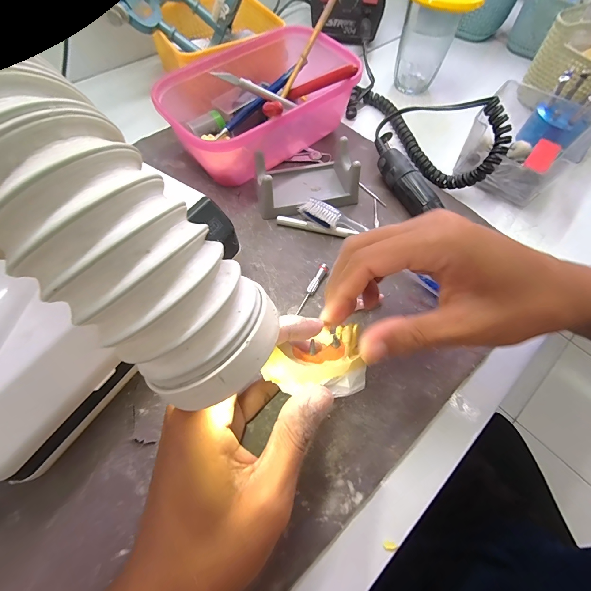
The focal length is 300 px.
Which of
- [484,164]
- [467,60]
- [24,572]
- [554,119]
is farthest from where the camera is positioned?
[467,60]

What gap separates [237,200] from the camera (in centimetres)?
30.2

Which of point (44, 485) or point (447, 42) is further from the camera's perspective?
point (447, 42)

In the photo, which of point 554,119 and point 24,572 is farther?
point 554,119

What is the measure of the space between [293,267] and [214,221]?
0.082 meters

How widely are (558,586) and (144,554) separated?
43.7cm

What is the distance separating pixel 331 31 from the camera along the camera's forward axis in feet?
1.498

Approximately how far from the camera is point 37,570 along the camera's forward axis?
16.5 centimetres

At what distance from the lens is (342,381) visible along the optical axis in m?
0.168

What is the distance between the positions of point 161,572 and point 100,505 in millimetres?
85

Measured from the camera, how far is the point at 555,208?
31.5 centimetres

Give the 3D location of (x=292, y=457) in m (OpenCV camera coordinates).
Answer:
(-0.001, 0.076, 0.142)

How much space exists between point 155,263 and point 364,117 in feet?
1.257

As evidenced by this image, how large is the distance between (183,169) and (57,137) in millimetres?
255

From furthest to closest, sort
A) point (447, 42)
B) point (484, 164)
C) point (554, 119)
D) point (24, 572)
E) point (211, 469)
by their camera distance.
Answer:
point (447, 42), point (554, 119), point (484, 164), point (24, 572), point (211, 469)

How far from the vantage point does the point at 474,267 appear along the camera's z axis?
14.6 centimetres

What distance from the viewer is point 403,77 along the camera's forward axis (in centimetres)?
39.5

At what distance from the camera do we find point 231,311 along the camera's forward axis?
11.7 centimetres

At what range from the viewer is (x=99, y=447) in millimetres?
194

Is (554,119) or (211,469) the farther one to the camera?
(554,119)

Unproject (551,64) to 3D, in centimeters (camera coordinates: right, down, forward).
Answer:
(29.9, -26.9, 35.4)

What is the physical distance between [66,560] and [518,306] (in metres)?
0.277

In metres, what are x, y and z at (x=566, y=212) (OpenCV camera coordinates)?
(0.282, -0.086, 0.317)
